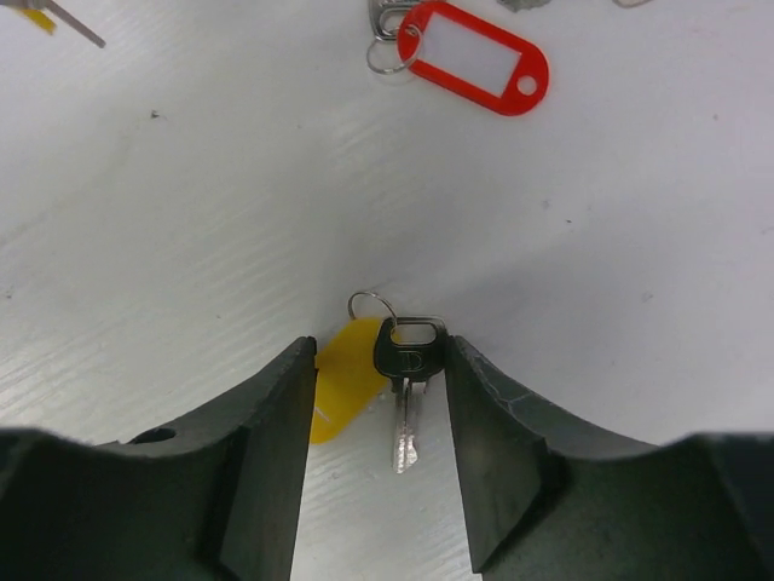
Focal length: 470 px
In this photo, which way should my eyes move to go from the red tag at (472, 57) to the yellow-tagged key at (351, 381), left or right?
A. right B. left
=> B. left
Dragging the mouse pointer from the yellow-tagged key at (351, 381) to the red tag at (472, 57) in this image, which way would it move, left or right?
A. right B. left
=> A. right
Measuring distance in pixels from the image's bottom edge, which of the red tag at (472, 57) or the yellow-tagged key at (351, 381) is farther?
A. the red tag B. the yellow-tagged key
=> A. the red tag
